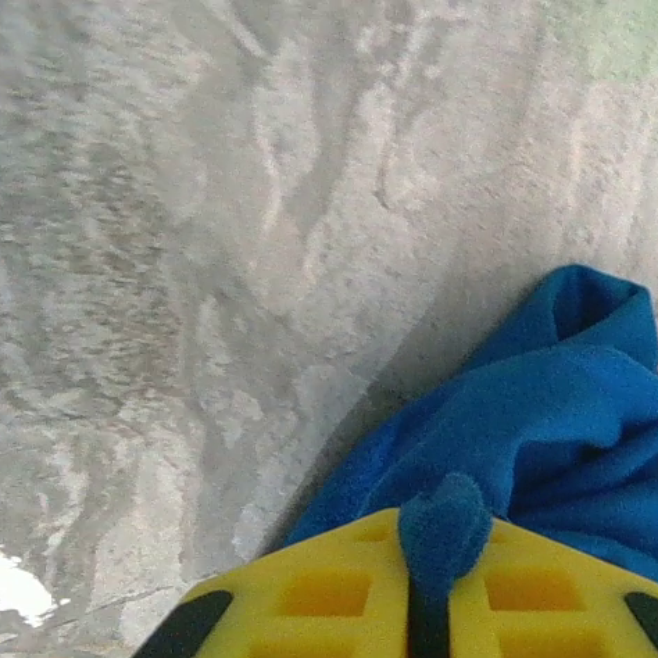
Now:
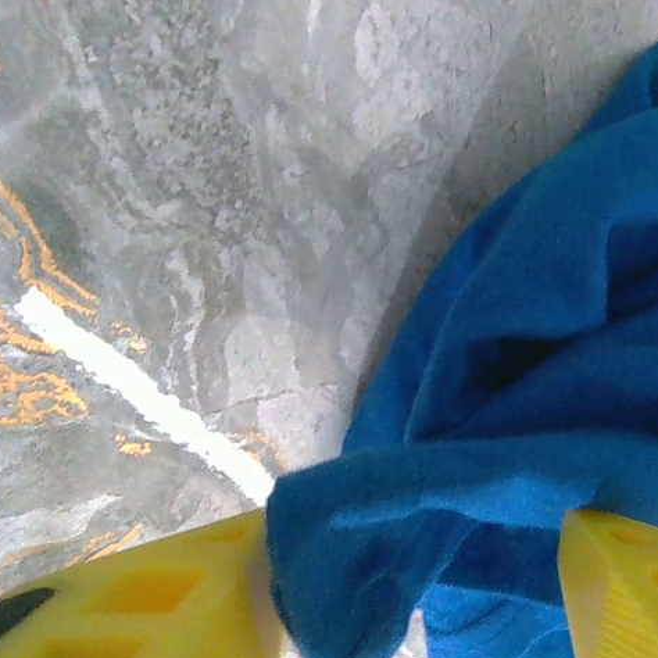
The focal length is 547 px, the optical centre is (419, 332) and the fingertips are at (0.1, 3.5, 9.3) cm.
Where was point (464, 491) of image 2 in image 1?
out of view
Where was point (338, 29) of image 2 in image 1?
[292, 231]
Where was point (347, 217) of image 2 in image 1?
[266, 405]
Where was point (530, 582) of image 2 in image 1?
out of view
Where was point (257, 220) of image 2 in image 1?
[169, 409]
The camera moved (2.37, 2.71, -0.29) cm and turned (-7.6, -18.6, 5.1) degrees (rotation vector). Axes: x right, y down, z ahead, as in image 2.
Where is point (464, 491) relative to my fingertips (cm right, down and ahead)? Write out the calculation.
In image 1: out of view, so can't triangulate
Estimated depth ≈ 7.8 cm
Right of the camera = (x − centre x) × depth ÷ focal length = (464 − 419) × 7.8 ÷ 547 = 0.6 cm
Down from the camera = (y − centre y) × depth ÷ focal length = (491 − 332) × 7.8 ÷ 547 = 2.3 cm
Offset = (right, down, depth) − fingertips = (0.6, 2.3, 7.8) − (0.1, 3.5, 9.3) = (0.5, -1.2, -1.5) cm
Between the fingers? maybe
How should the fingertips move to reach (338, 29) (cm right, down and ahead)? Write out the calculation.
In image 1: (292, 231)
Lens distortion: small
Without the rotation = (292, 231) rotated by (7.6, 18.6, -5.1) degrees = (459, 161)
Disparity in y = 161 − 29 = 132 px
Pixels from centre = 161 − 332 = -171 px
Depth = (focal length × move down − pixels from centre × move ahead) ÷ disparity = (547 × 2.71 − (-171) × (-0.29)) ÷ 132 = (1482.37 − 49.59) ÷ 132 = 1432.78 ÷ 132 = 10.9 cm
Right of the camera = (x − centre x) × depth ÷ focal length = (338 − 419) × 10.9 ÷ 547 = -1.6 cm
Down from the camera = (y − centre y) × depth ÷ focal length = (29 − 332) × 10.9 ÷ 547 = -6.0 cm
Offset = (right, down, depth) − fingertips = (-1.6, -6.0, 10.9) − (0.1, 3.5, 9.3) = (-1.7, -9.5, 1.6) cm
Between the fingers? no
